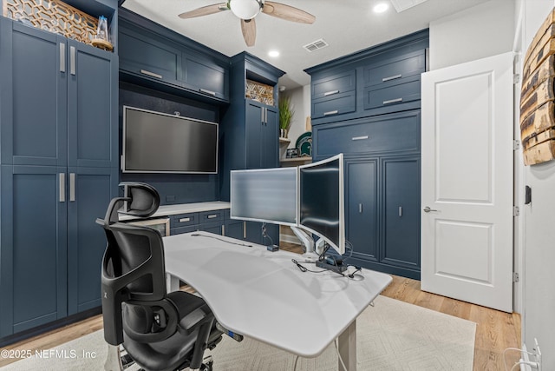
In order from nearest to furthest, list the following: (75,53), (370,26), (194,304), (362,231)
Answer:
(194,304) < (75,53) < (370,26) < (362,231)

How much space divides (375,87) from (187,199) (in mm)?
2899

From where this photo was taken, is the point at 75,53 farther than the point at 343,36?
No

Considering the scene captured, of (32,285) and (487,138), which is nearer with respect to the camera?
(32,285)

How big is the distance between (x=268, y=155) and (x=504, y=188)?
9.18 feet

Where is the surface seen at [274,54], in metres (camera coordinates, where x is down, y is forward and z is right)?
(-1.77, 3.53, -0.04)

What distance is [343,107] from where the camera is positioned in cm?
363

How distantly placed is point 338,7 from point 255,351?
3.09 m

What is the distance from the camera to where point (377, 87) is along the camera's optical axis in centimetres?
335

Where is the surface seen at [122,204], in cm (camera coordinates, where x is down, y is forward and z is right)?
(9, 122, -73)

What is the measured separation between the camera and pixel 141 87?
3.12m

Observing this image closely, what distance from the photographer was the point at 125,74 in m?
2.74

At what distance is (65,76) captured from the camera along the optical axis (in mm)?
2078

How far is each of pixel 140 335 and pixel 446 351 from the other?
6.49ft

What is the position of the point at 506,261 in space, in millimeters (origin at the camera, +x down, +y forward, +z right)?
(675, 2340, 2045)

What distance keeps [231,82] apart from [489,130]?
3.12 metres

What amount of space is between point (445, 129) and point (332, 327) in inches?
101

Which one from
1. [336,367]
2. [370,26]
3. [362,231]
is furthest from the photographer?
[362,231]

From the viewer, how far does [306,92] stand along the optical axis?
4.70m

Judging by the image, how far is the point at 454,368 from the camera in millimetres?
1653

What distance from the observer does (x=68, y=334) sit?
6.63 feet

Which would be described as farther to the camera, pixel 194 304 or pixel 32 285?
pixel 32 285

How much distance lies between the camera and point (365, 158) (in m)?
3.44
